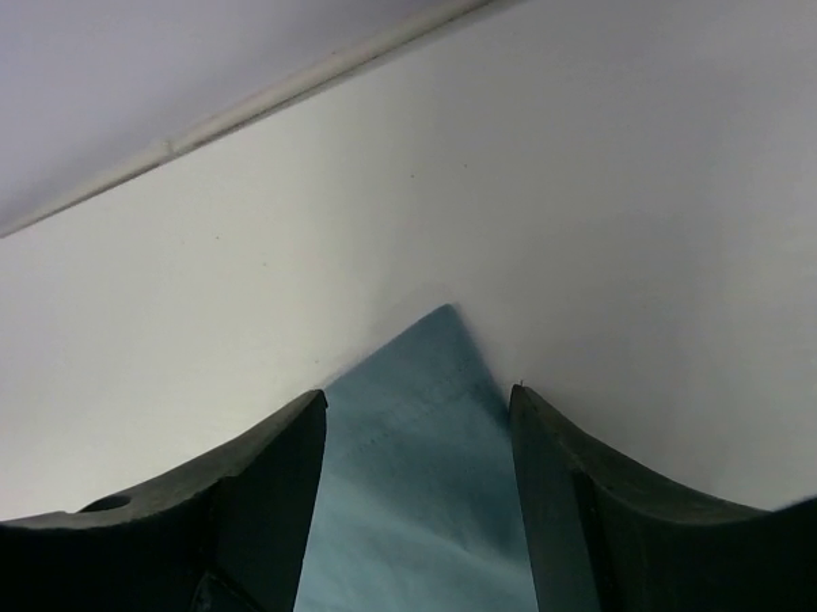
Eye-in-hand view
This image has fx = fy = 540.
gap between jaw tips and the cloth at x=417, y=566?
~6.0 cm
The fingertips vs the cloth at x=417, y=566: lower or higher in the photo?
higher
